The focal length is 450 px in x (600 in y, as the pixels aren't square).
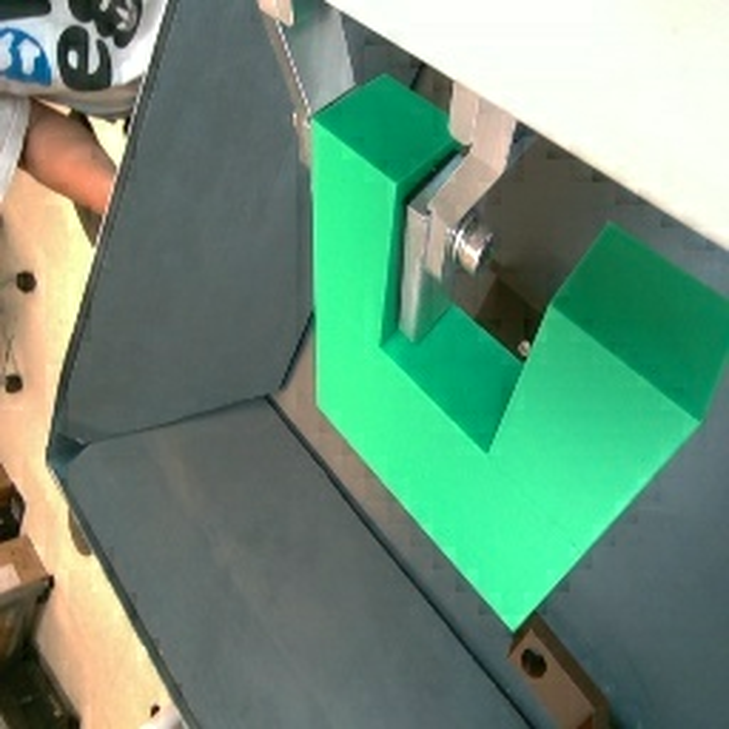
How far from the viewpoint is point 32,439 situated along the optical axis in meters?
2.509

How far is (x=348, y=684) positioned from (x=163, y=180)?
386 millimetres

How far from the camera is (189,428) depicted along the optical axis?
0.495m

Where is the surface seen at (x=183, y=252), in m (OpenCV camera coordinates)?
(-0.170, -0.083, 0.437)

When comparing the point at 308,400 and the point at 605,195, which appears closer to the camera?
the point at 605,195

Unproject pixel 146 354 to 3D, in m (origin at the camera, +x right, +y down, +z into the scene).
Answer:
(-0.220, -0.008, 0.464)

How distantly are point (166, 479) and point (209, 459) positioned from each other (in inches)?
1.80

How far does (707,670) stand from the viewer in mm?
332

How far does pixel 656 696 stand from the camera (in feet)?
1.138

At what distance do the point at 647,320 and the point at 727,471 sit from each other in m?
0.324

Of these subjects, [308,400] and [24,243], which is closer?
[308,400]

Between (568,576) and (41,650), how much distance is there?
3213 millimetres

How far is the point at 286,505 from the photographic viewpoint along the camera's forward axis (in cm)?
46.1

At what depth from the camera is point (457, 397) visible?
0.432 ft

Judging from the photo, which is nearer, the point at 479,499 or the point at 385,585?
the point at 479,499

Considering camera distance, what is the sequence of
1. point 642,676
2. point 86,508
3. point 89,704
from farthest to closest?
point 89,704 → point 86,508 → point 642,676

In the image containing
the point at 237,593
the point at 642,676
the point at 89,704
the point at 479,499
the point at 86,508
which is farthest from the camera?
the point at 89,704

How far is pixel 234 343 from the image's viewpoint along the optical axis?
1.560ft

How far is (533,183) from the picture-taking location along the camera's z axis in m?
0.379

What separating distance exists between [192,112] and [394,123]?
347mm

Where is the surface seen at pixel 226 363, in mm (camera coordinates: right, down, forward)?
(-141, -1, 481)

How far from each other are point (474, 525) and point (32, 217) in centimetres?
296.1

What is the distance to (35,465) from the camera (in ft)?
8.233
